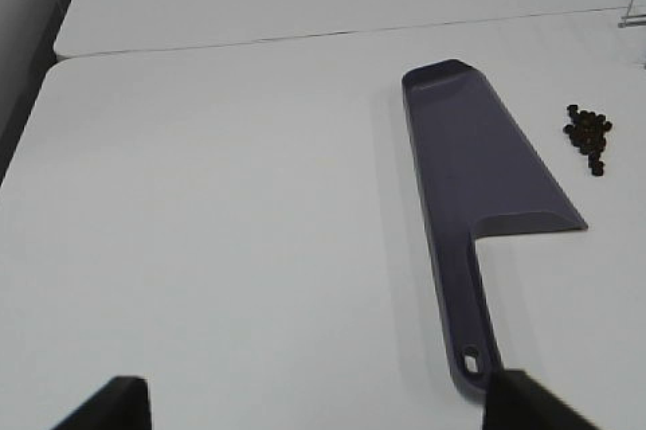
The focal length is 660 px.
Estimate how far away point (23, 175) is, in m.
0.552
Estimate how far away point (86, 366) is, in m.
0.424
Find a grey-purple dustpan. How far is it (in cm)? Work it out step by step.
Pixel: (473, 200)
Opposite edges: (428, 238), (577, 212)
Size in pixels = sqrt((577 - 428)^2 + (238 - 212)^2) = 151 px
Real size ≈ 11.2 cm
Depth = focal length * real size / size in pixels = 660 * 11.2 / 151 = 49.0 cm
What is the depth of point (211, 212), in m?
0.508
